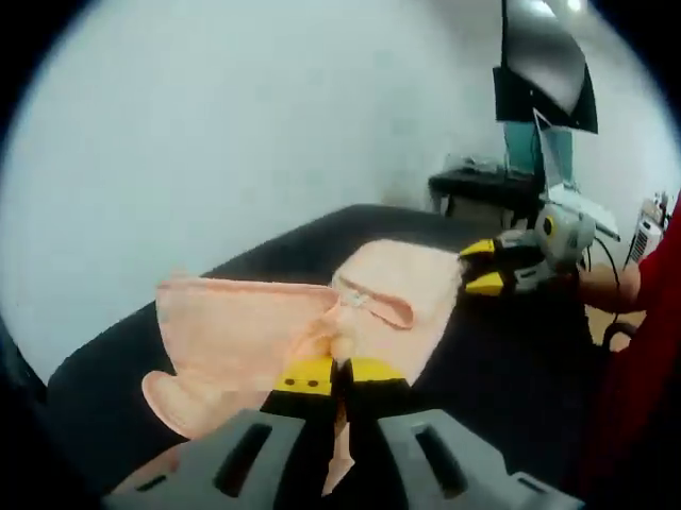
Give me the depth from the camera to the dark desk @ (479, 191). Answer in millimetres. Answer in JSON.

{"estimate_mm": 1078}

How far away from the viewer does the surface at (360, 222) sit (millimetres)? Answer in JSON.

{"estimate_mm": 615}

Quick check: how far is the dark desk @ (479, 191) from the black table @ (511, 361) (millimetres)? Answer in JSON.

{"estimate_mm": 1168}

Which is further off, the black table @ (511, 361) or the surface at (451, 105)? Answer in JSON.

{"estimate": "surface at (451, 105)"}

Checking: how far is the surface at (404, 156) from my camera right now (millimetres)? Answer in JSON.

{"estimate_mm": 952}

